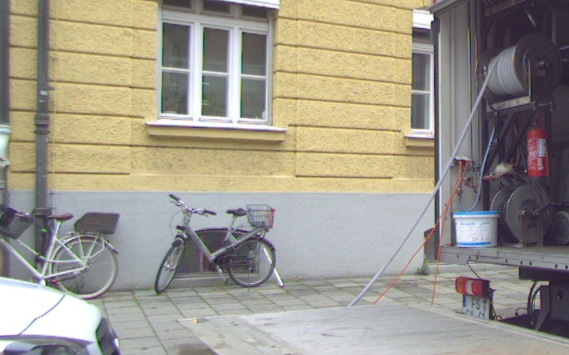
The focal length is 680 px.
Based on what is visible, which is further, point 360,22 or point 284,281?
point 360,22

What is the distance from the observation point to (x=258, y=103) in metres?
9.78

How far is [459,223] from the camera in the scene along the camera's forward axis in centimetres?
474

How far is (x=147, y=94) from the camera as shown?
900 centimetres

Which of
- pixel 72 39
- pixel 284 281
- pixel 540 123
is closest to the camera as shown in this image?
pixel 540 123

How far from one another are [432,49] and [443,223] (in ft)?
4.28

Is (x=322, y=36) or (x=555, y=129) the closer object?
(x=555, y=129)

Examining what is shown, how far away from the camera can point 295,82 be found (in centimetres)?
951

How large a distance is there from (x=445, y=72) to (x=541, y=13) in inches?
33.5

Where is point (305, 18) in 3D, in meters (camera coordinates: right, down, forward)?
(0.31, -2.13, 9.55)

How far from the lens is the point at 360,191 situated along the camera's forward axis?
9.81 meters

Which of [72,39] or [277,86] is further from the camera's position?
[277,86]

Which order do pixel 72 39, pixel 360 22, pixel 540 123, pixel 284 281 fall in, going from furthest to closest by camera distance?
pixel 360 22
pixel 284 281
pixel 72 39
pixel 540 123

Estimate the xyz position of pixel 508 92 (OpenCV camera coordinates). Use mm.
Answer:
(1765, -653, 5184)

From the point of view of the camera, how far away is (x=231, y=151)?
9.32 meters

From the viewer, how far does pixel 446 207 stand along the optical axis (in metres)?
4.92

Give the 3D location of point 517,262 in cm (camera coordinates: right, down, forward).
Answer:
(153, 55, 430)

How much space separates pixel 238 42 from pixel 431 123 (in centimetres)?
540

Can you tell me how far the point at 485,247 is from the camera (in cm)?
448

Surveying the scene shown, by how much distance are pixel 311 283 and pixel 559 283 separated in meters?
5.03

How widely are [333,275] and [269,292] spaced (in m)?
1.35

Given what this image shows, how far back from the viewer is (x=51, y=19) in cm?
862

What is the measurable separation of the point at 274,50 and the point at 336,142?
1.49 meters
